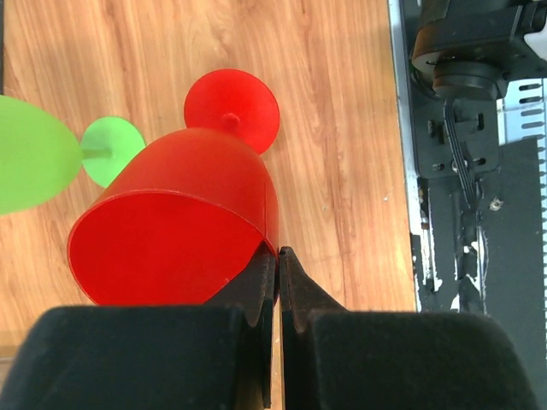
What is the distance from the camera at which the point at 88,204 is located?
360mm

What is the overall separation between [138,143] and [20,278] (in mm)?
224

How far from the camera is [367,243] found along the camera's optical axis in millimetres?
328

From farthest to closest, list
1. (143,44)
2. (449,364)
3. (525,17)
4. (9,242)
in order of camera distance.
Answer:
1. (9,242)
2. (143,44)
3. (525,17)
4. (449,364)

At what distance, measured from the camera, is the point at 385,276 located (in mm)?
331

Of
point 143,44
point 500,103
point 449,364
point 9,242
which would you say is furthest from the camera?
point 9,242

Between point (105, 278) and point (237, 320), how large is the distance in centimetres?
12.2

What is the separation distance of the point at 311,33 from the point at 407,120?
11.7cm

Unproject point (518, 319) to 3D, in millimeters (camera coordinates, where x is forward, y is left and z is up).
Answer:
(319, -232, -108)

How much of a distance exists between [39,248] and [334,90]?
366 millimetres

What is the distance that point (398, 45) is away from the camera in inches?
11.58

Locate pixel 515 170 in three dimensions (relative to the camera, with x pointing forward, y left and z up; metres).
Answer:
(0.296, -0.213, 0.034)

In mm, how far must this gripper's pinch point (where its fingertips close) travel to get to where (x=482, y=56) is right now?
146

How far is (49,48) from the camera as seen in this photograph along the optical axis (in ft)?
1.099

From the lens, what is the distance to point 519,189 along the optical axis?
299 mm

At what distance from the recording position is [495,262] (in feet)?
1.027

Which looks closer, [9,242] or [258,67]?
[258,67]

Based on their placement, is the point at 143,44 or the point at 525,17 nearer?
the point at 525,17

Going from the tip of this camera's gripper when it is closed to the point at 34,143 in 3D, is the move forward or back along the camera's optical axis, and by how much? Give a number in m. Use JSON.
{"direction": "forward", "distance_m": 0.055}

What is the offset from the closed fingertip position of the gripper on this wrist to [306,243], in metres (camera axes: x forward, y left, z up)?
(0.186, -0.028, -0.017)

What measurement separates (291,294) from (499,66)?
7.06 inches

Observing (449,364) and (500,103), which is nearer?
(449,364)

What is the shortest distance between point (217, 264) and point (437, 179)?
23.4 cm

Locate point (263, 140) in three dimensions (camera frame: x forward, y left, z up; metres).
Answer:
(0.267, 0.012, 0.054)

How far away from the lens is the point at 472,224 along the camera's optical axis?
0.311 m

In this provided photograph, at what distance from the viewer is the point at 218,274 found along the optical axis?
166 millimetres

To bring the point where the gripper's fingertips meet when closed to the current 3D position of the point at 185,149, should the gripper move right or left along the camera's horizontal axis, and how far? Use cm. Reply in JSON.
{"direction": "left", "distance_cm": 3.6}
